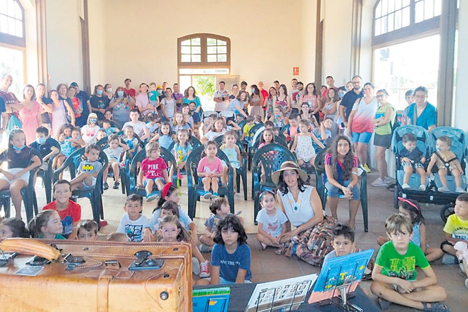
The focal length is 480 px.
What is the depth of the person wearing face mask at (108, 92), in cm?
1033.6
